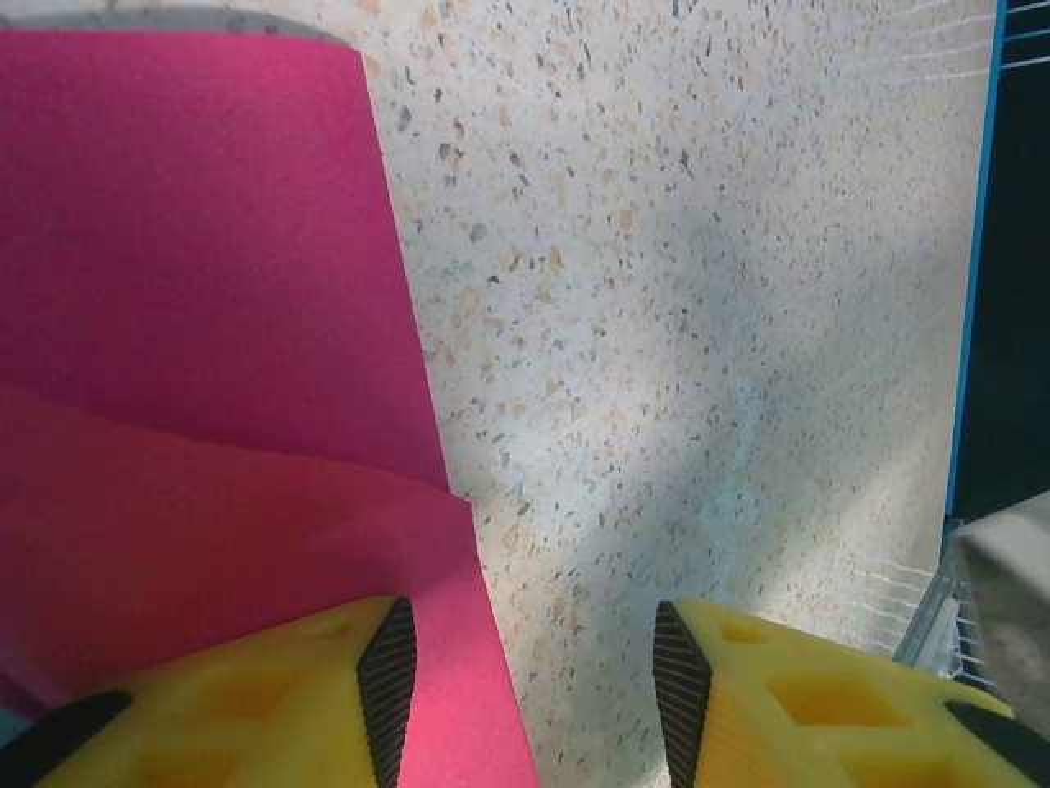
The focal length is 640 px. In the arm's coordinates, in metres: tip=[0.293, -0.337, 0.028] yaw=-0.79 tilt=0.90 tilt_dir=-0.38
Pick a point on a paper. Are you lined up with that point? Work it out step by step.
Paper: at (197, 329)
Where the gripper would land if lowered vertically: (456, 593)
Error right in the image: about -0.037 m
Error up in the image: about 0.045 m
Image right, in the arm's axes = (cos(yaw), sin(yaw)) = (cos(-0.79), sin(-0.79)) = (0.704, -0.710)
Image up, in the arm's axes = (-sin(yaw), cos(yaw)) = (0.710, 0.704)
Move = error right * image right + error up * image up = -0.037 * (0.704, -0.710) + 0.045 * (0.710, 0.704) = (0.006, 0.058) m
Target = tip + move = (0.293, -0.337) + (0.006, 0.058) = (0.299, -0.279) m
Length of the move = sqrt(0.006^2 + 0.058^2) = 0.058 m
Lined up (within 0.02 m)? 0.058 >= 0.02, so no
